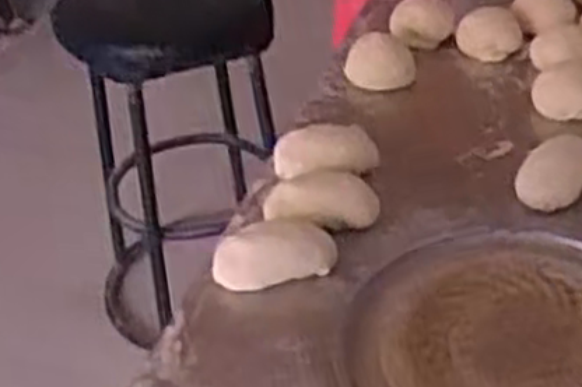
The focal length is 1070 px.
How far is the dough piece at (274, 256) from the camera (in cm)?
81.3
